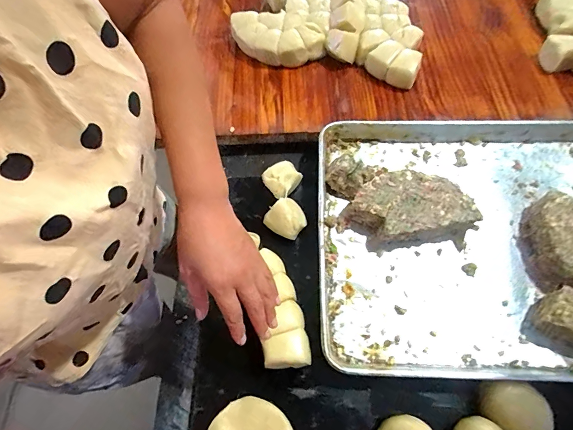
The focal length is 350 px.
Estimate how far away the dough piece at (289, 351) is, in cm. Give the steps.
Opposite edges: (262, 348), (310, 349)
Real size ≈ 6.6 cm
Size in the image = √((310 - 262)² + (349 - 348)²) = 48 px
Depth = focal length · real size / size in the image = 350 · 6.6 / 48 = 48.1 cm
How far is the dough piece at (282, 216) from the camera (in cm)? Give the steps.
Opposite edges: (271, 206), (301, 231)
Real size ≈ 6.1 cm
Size in the image = √((301 - 271)² + (231 - 206)²) = 39 px
Depth = focal length · real size / size in the image = 350 · 6.1 / 39 = 54.7 cm
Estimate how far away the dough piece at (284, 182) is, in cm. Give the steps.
Opposite edges: (268, 189), (294, 165)
Real size ≈ 5.9 cm
Size in the image = √((294 - 268)² + (189 - 165)²) = 35 px
Depth = focal length · real size / size in the image = 350 · 5.9 / 35 = 59.0 cm
